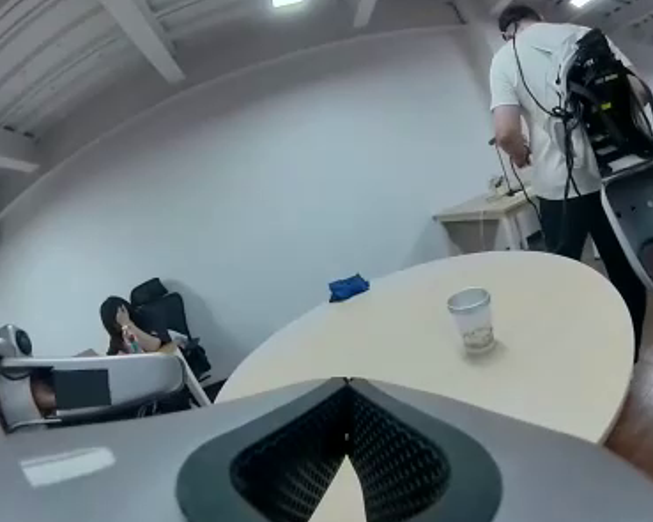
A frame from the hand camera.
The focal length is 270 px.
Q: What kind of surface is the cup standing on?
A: It is standing on a smooth, cream-coloured tabletop with a rounded edge.
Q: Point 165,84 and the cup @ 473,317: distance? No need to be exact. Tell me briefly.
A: 2.6 metres
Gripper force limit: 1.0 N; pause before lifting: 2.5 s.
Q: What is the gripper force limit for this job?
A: The gripper force limit is 1.0 N.
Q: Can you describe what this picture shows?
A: A cup and a small blue item sit on a pale round-edged table in a white-walled room, with one person standing with a black backpack on and another seated in the background.
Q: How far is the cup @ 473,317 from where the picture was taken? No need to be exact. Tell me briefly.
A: Approximately 0.4 metres.
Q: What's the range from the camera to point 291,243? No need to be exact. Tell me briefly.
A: Around 2.1 metres.
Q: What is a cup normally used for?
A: Holding drinks
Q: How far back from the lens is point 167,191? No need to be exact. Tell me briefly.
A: I'd say 2.0 metres.
